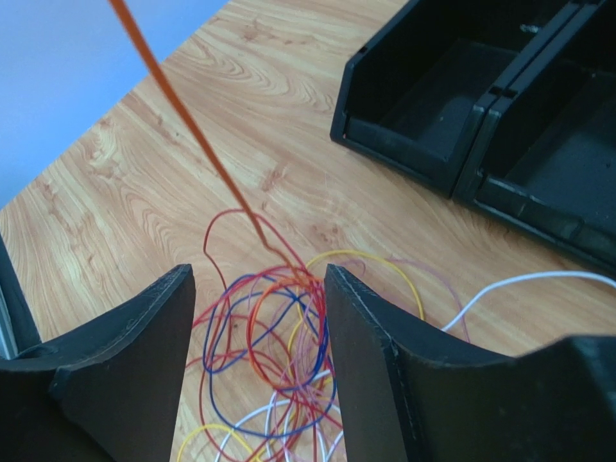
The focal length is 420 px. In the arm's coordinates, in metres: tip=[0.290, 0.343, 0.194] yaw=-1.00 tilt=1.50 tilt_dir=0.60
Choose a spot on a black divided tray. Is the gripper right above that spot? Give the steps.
Black divided tray: at (508, 95)
Spot straight below the gripper: (356, 391)
Gap right in the image: about 0.135 m
Gap up in the image: about 0.151 m
Image right, in the arm's axes = (cos(yaw), sin(yaw)) = (cos(-1.00), sin(-1.00)) = (0.540, -0.841)
Image up, in the arm's axes = (-sin(yaw), cos(yaw)) = (0.841, 0.540)
Move = gap right * image right + gap up * image up = 0.135 * (0.540, -0.841) + 0.151 * (0.841, 0.540) = (0.200, -0.032) m
New position = tip + move = (0.290, 0.343) + (0.200, -0.032) = (0.490, 0.311) m
Length of the move = sqrt(0.200^2 + (-0.032)^2) = 0.203 m
Lined up (within 0.02 m)? 0.203 >= 0.02, so no
